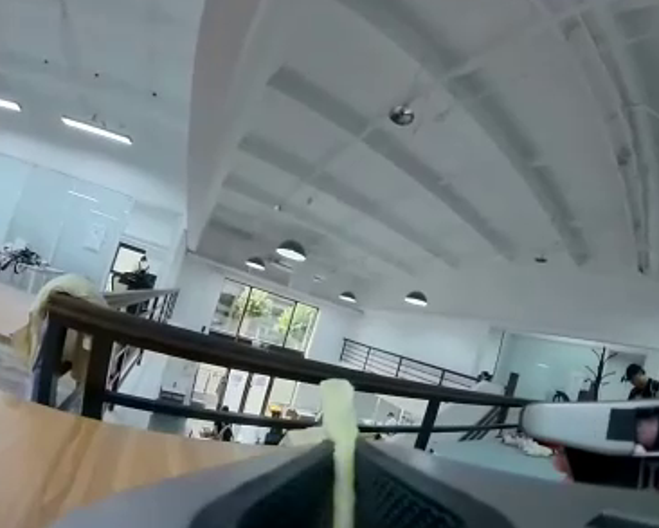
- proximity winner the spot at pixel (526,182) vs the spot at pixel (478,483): the spot at pixel (478,483)
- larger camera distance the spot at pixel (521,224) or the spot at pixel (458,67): the spot at pixel (521,224)
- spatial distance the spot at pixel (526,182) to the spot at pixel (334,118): 2.49 m
